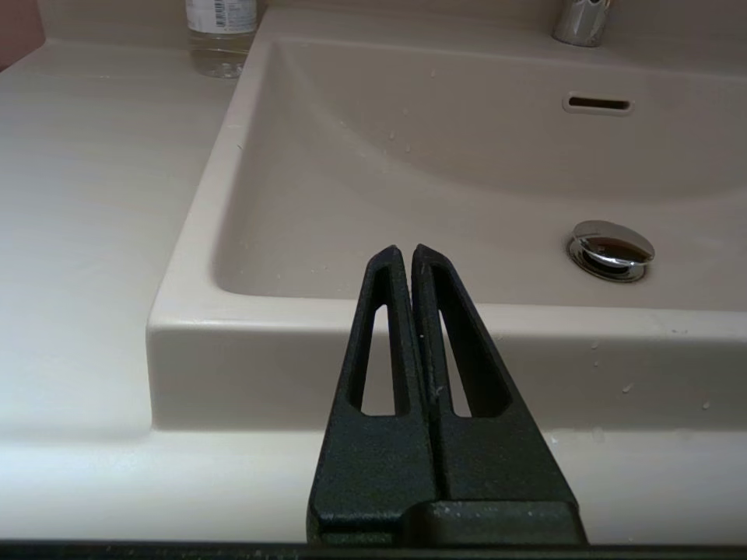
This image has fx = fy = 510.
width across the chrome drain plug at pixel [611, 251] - 0.064 metres
